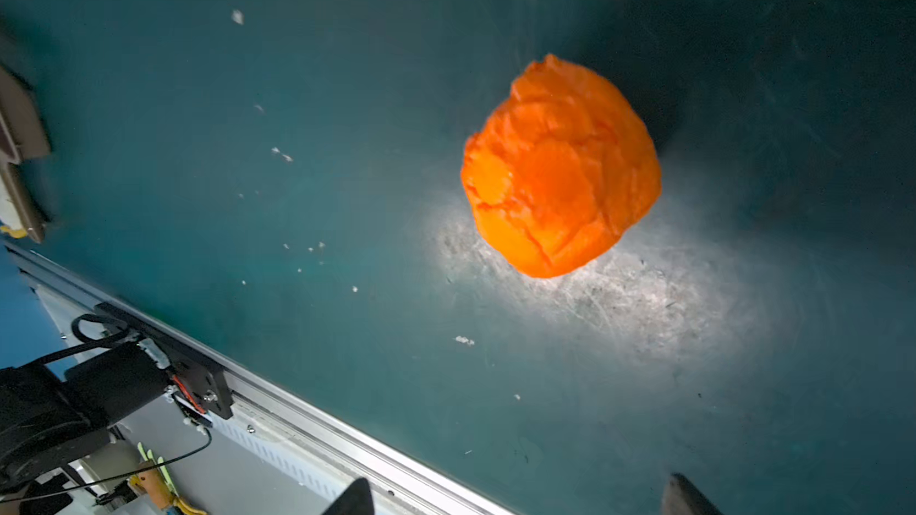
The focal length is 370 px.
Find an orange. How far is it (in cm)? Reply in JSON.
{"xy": [561, 163], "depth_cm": 10.0}
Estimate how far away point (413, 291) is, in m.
0.214
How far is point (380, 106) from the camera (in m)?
0.174
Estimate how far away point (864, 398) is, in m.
0.140
